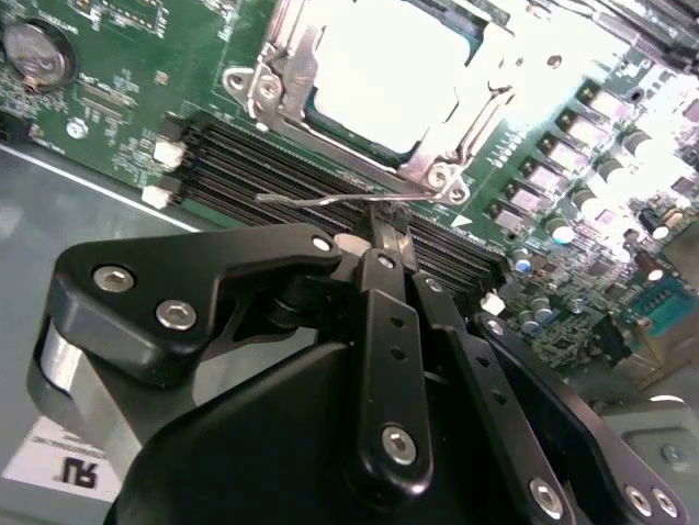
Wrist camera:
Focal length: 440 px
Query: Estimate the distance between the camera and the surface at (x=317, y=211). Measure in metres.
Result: Looks like 0.180m.
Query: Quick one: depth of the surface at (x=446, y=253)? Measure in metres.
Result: Depth: 0.191m.
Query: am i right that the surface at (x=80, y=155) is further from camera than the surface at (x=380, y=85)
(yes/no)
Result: yes
